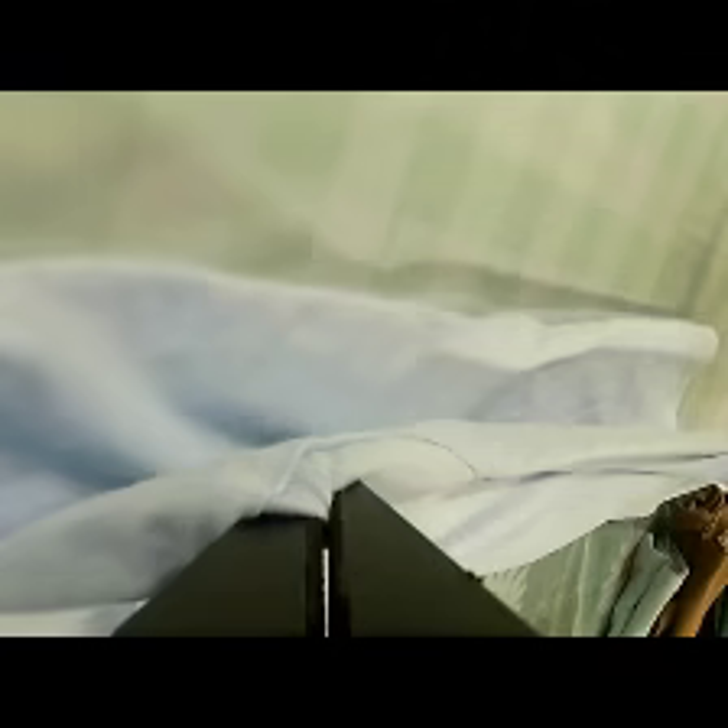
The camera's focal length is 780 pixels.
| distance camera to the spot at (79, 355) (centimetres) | 22 |
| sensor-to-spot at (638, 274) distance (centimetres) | 50 |
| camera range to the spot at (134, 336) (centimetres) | 24 |
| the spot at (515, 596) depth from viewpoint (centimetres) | 56 |
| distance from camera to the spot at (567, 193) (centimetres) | 40 |
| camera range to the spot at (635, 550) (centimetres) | 75 |
